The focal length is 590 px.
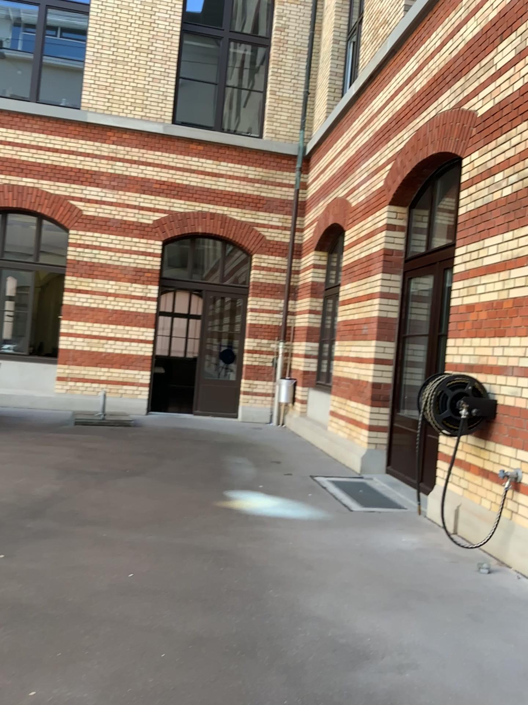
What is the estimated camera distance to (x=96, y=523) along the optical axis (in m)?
4.25

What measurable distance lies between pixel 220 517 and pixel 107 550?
1.09 meters

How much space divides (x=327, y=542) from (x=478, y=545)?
1.09 metres

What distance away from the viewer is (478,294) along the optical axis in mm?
4648

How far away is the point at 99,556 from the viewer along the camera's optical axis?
364 centimetres

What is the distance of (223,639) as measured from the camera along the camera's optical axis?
273 cm

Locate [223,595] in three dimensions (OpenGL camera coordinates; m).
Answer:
(-0.23, -1.32, -3.19)

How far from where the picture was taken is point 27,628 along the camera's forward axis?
8.93 ft

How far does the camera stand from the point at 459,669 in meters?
2.59

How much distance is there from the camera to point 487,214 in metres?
4.63

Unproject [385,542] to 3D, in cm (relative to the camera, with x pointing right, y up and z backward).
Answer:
(87, -138, -425)

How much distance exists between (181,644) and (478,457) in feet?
9.20

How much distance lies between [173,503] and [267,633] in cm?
220

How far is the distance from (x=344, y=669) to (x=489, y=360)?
8.93 ft

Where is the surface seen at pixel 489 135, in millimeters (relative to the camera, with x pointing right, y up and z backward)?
(1801, 1728, -4730)

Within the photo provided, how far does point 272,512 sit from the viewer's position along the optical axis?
4871mm

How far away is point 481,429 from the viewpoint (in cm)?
453
